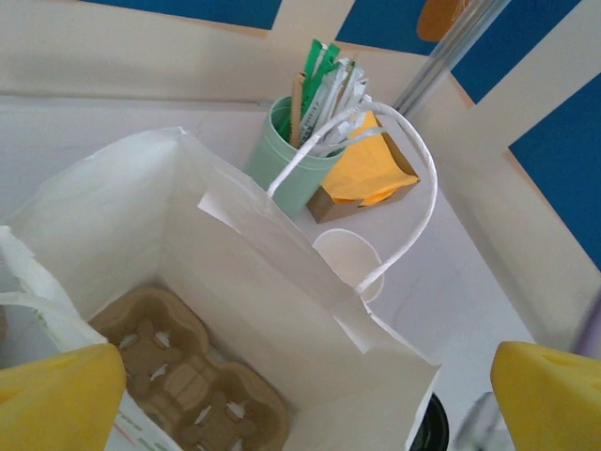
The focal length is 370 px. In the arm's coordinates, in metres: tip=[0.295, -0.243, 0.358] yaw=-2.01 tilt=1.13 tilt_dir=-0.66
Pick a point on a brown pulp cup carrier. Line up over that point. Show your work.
Brown pulp cup carrier: pixel (184, 389)
Where the gripper would land: below the picture
Offset right in the picture: about 0.010 m
Offset up in the picture: about 0.056 m
Picture right, in the arm's axes = (cos(yaw), sin(yaw)) = (cos(-2.01), sin(-2.01)) = (-0.425, -0.905)
Picture up, in the arm's axes = (-sin(yaw), cos(yaw)) = (0.905, -0.425)
Move = offset right * picture right + offset up * picture up = 0.010 * (-0.425, -0.905) + 0.056 * (0.905, -0.425) = (0.046, -0.033) m
Target = tip + move = (0.295, -0.243) + (0.046, -0.033) = (0.341, -0.276) m
Distance to move = sqrt(0.046^2 + (-0.033)^2) = 0.057 m
Lined up to begin with (within 0.02 m)? 0.057 >= 0.02, so no
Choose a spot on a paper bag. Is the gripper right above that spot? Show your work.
Paper bag: pixel (151, 210)
Where the gripper would land: below the picture
Offset right in the picture: about -0.056 m
Offset up in the picture: about 0.144 m
Picture right, in the arm's axes = (cos(yaw), sin(yaw)) = (cos(-2.01), sin(-2.01)) = (-0.425, -0.905)
Picture up, in the arm's axes = (-sin(yaw), cos(yaw)) = (0.905, -0.425)
Move = offset right * picture right + offset up * picture up = -0.056 * (-0.425, -0.905) + 0.144 * (0.905, -0.425) = (0.154, -0.011) m
Target = tip + move = (0.295, -0.243) + (0.154, -0.011) = (0.449, -0.254) m
Distance to move = sqrt(0.154^2 + (-0.011)^2) = 0.154 m
Lined up (within 0.02 m)? 0.154 >= 0.02, so no
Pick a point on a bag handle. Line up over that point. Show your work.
Bag handle: pixel (299, 155)
Where the gripper would land: below the picture
Offset right in the picture: about 0.020 m
Offset up in the picture: about 0.138 m
Picture right, in the arm's axes = (cos(yaw), sin(yaw)) = (cos(-2.01), sin(-2.01)) = (-0.425, -0.905)
Picture up, in the arm's axes = (-sin(yaw), cos(yaw)) = (0.905, -0.425)
Move = offset right * picture right + offset up * picture up = 0.020 * (-0.425, -0.905) + 0.138 * (0.905, -0.425) = (0.116, -0.077) m
Target = tip + move = (0.295, -0.243) + (0.116, -0.077) = (0.411, -0.320) m
Distance to move = sqrt(0.116^2 + (-0.077)^2) = 0.139 m
Lined up to begin with (within 0.02 m)? 0.139 >= 0.02, so no
